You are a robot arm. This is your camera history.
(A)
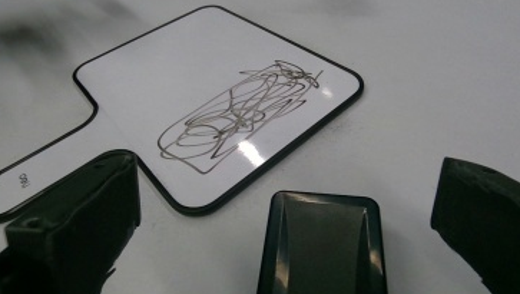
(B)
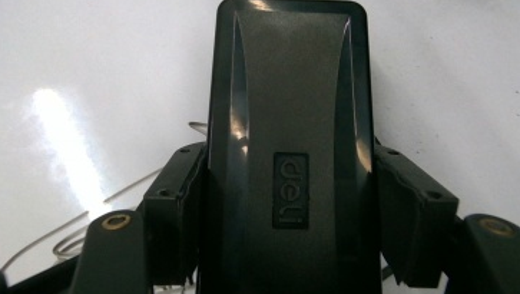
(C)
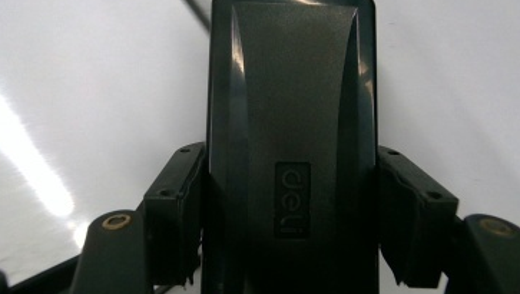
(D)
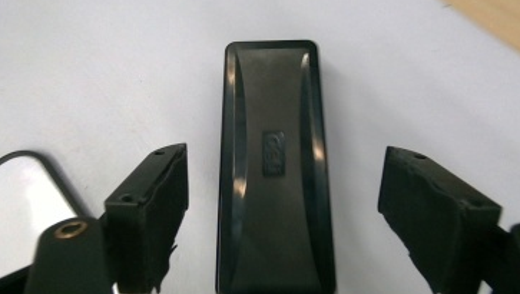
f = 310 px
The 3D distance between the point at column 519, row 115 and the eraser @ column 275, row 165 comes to 5.5 inches.
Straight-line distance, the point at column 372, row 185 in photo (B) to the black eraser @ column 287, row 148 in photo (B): 0.9 inches.
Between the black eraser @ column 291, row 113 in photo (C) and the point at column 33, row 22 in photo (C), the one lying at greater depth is the point at column 33, row 22 in photo (C).
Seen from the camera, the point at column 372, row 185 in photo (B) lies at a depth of 3.1 inches.
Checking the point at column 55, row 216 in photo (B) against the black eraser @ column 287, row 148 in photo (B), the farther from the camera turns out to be the point at column 55, row 216 in photo (B).
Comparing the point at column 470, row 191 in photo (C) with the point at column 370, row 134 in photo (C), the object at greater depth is the point at column 470, row 191 in photo (C).
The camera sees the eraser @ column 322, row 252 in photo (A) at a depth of 5.0 inches.
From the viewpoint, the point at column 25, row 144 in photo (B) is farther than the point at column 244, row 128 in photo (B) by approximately 1.4 inches.
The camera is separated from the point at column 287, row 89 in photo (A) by 9.0 inches.
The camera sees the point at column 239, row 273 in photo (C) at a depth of 2.9 inches.
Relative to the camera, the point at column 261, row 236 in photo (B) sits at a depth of 3.0 inches.
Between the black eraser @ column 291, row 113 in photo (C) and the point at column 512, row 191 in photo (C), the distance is 4.9 inches.
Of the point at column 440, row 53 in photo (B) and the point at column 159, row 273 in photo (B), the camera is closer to the point at column 159, row 273 in photo (B).
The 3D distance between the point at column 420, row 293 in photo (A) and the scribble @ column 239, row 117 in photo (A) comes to 5.6 inches.
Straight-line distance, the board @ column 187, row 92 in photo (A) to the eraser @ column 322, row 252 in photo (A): 6.4 inches.
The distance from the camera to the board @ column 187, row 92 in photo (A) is 9.4 inches.
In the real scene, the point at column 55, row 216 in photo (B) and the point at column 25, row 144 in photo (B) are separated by 1.2 inches, point to point.
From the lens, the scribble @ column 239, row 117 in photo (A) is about 8.5 inches away.
